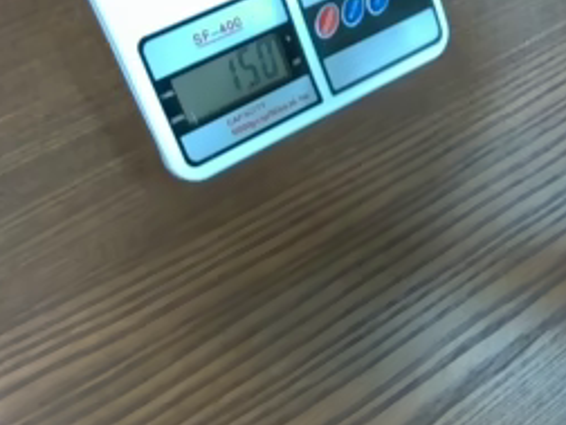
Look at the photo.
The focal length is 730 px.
What depth would a depth sensor at the camera report for the point at x=3, y=234, in millimetres? Answer in JSON. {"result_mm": 281}
What depth would a depth sensor at the camera report for the point at x=124, y=52, in millimetres? Answer in JSON. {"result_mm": 276}
What depth would a depth sensor at the camera report for the point at x=358, y=309, in millimetres? Answer in JSON. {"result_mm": 347}
What depth would a depth sensor at the camera report for the point at x=479, y=403, in millimetres? Answer in JSON. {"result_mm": 379}
What depth would a depth sensor at the camera report for the point at x=499, y=32, in millimetres? Answer in JSON. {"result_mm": 374}
What depth would a depth sensor at the camera report for the point at x=311, y=241, in millimetres? Answer in JSON. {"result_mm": 335}
Give me the depth of the point at x=463, y=102. (Unit: millimetres) Answer in JSON. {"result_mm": 367}
